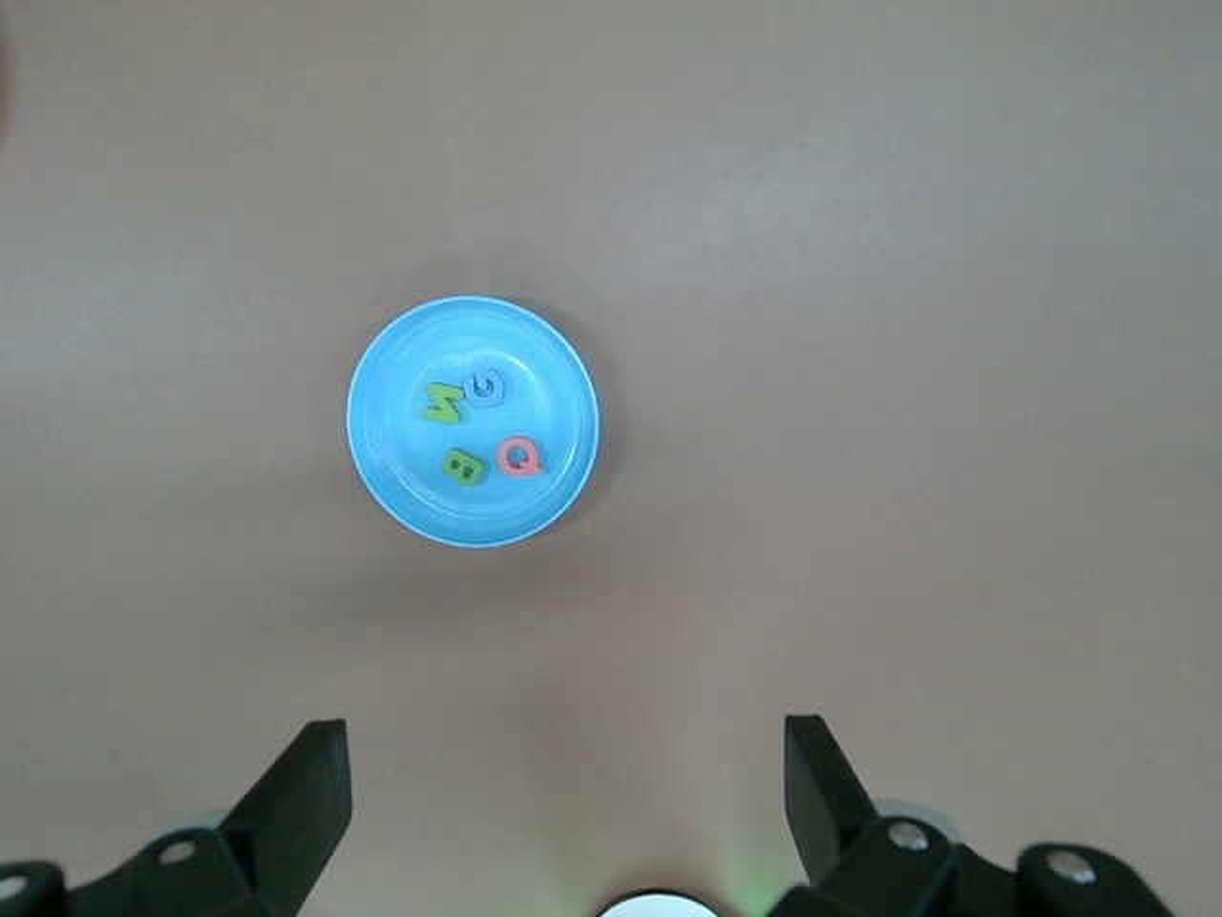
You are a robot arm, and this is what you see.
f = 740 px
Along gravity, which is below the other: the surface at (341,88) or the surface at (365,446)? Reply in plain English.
The one that's lower is the surface at (341,88).

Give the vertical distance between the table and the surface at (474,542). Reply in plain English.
Relative to the table, the height of the surface at (474,542) is 2.3 centimeters.

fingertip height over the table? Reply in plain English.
The tool tip's height over the table is 44.6 centimeters.

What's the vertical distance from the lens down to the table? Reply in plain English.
The camera is 59.5 centimeters above the table.

